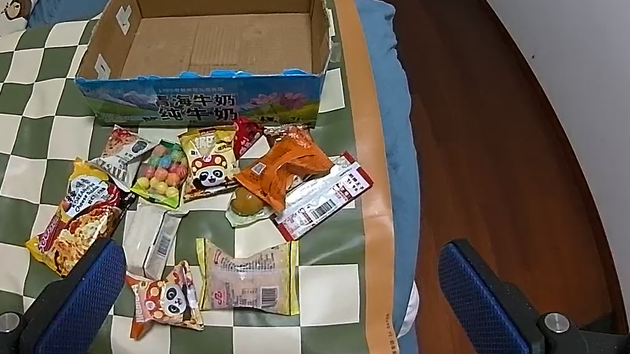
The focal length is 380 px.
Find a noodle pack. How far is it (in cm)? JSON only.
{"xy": [79, 216], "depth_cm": 44.7}
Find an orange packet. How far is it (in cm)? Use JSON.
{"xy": [284, 173], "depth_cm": 47.2}
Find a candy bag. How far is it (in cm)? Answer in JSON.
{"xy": [160, 177], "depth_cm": 49.6}
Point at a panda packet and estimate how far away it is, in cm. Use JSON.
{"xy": [165, 299], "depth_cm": 38.3}
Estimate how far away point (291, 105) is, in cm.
49.2
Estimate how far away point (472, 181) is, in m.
1.392
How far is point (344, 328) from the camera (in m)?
0.402
